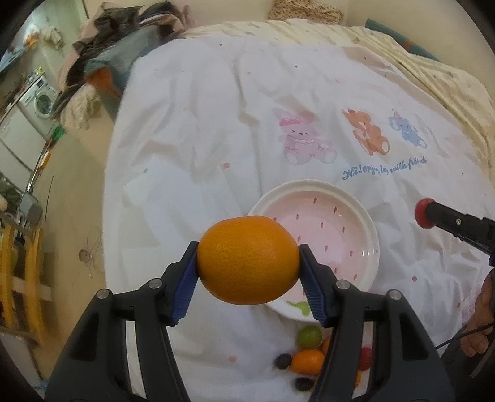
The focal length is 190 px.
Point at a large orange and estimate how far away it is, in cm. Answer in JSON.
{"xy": [248, 257], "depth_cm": 8.8}
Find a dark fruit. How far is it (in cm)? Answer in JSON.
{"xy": [284, 360], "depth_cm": 16.7}
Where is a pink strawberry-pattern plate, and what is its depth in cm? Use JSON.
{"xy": [320, 215], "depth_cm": 27.7}
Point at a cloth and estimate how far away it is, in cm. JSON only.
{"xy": [196, 150], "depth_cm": 31.4}
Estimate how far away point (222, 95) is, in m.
0.382
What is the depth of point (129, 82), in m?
0.293
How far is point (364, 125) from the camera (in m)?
0.352
